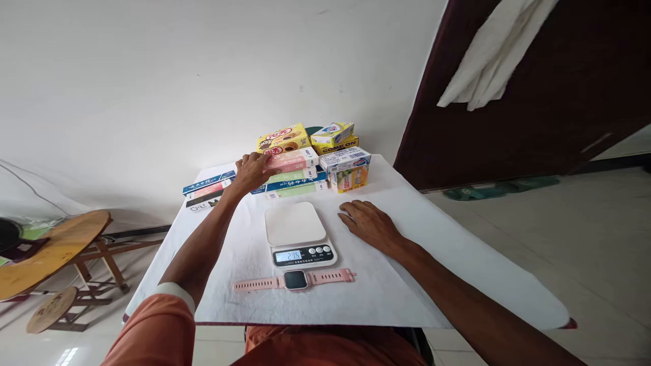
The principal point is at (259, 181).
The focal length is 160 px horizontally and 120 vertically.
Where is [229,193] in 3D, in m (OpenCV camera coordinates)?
(-0.061, 0.032, 0.336)

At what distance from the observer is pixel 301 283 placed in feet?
0.993

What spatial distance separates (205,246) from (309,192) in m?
0.340

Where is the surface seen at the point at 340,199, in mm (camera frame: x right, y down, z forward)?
(224, 66, 446)

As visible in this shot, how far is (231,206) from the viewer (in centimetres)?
32.4

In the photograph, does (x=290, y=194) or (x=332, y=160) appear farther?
(x=290, y=194)

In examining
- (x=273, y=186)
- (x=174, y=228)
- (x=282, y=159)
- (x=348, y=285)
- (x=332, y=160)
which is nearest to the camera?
(x=348, y=285)

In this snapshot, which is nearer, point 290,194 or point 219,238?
point 219,238

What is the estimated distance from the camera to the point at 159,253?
0.485m

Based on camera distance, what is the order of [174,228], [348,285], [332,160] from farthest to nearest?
[174,228], [332,160], [348,285]

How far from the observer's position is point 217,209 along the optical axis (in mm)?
317

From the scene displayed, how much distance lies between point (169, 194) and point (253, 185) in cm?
109.0

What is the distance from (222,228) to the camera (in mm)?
312

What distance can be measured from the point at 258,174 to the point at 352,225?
25.2 centimetres

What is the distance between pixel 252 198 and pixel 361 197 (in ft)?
1.044

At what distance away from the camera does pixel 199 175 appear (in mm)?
810

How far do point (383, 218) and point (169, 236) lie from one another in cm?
59.4

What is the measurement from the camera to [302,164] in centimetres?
41.1

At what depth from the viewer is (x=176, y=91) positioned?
2.188 feet

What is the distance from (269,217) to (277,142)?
10.67 inches

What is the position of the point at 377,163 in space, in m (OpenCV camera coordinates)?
(0.353, -0.070, 0.487)

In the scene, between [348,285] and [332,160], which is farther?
[332,160]

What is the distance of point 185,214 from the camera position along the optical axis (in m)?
0.573
